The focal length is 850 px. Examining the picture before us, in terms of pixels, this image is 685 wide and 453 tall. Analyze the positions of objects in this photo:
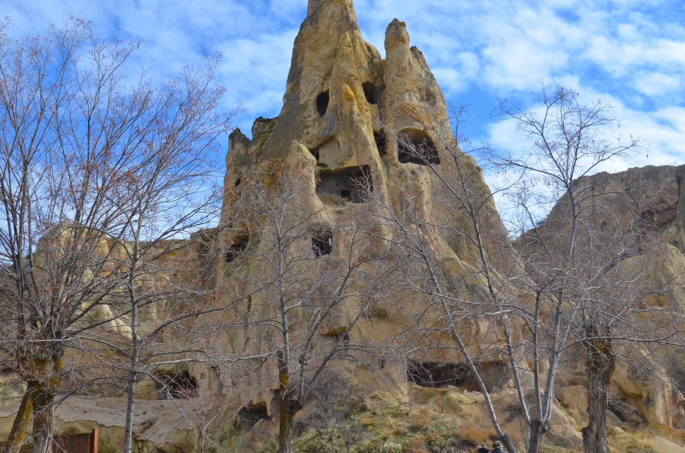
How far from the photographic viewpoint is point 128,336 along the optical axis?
1528 centimetres

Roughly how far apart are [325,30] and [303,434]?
21020 mm

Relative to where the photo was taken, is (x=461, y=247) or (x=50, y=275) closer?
(x=50, y=275)

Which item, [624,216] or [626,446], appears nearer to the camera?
[624,216]

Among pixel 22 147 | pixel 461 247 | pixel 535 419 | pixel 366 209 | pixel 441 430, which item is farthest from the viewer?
pixel 461 247

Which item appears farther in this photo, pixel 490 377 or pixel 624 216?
pixel 490 377

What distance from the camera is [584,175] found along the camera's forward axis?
13.7 meters

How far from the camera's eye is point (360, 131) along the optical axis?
36.8m

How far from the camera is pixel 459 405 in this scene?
28.6m

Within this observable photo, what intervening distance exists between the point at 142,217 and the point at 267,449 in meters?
17.7

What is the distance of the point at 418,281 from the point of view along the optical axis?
2286 cm

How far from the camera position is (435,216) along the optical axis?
36.9 meters

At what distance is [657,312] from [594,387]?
56.1 feet

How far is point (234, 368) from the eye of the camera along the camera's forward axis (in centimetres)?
2789

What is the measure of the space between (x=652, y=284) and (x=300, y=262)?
1788 cm

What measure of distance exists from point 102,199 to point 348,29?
28.5 m

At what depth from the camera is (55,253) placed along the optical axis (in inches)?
551

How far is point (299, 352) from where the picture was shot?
16039 millimetres

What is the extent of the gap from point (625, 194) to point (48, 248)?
11.7 meters

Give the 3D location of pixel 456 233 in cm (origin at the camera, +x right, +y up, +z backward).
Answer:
(501, -29, -3838)

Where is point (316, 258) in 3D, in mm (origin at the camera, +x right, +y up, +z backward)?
(-668, -783, -21155)

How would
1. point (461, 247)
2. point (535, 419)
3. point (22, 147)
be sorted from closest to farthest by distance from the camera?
point (535, 419) < point (22, 147) < point (461, 247)

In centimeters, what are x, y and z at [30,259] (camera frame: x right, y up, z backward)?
(-544, -60, -1435)
